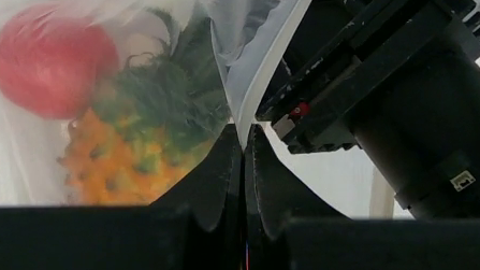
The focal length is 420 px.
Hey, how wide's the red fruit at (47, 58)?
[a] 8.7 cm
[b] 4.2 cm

a

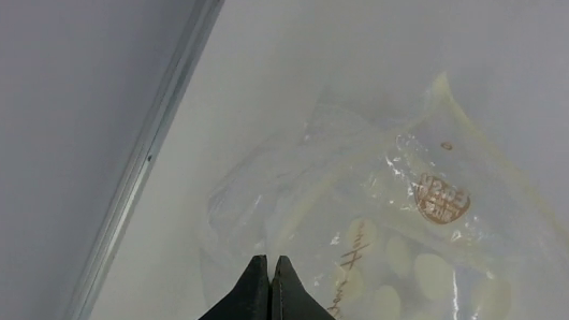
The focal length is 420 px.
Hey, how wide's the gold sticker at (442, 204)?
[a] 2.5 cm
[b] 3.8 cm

b

